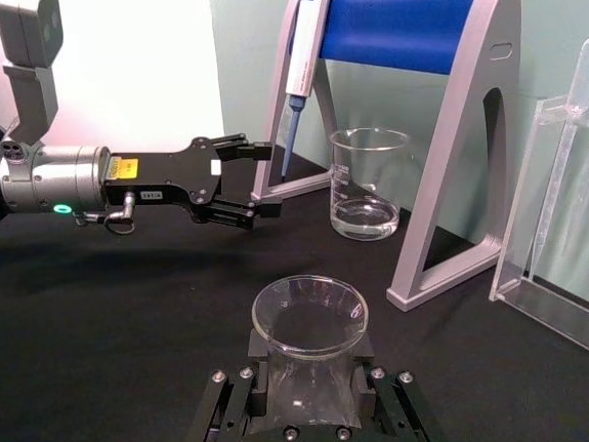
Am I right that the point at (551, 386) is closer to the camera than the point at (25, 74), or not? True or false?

false

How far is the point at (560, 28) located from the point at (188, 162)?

Estimated: 34.0 cm.

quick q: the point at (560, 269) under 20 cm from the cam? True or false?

false

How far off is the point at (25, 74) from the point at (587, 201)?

About 44.1 cm, straight-line.

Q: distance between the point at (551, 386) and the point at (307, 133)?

roughly 54.0 cm

